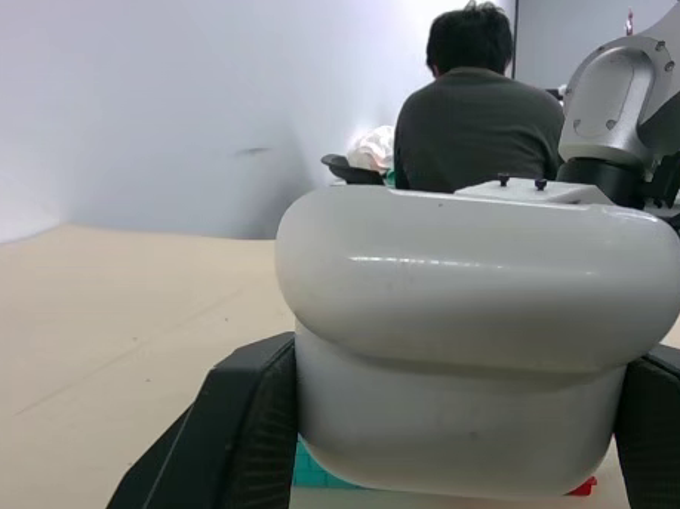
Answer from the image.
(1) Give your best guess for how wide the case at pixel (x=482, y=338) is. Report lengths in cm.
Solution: 5.3 cm
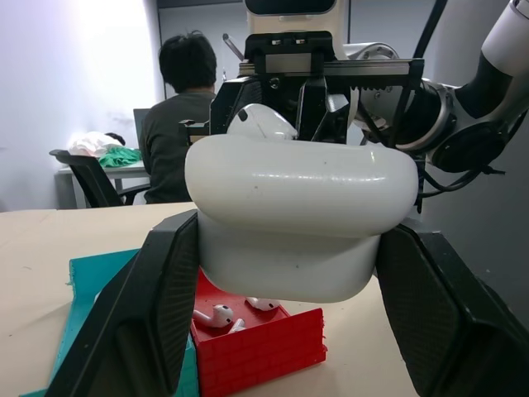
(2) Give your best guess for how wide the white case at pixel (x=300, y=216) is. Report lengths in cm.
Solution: 4.7 cm
